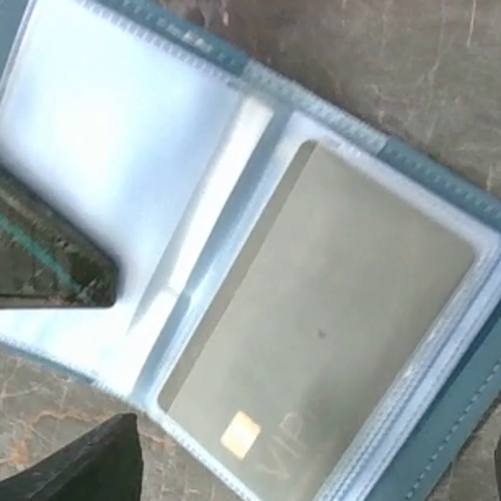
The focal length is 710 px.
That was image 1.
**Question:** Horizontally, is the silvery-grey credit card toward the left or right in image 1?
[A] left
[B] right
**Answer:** B

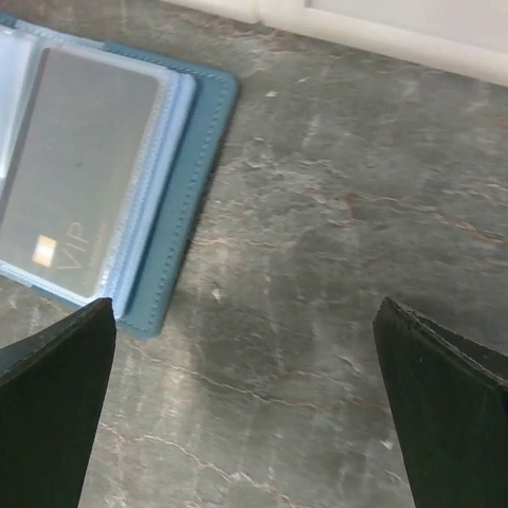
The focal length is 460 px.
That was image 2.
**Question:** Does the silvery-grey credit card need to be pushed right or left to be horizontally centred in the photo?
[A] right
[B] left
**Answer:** A

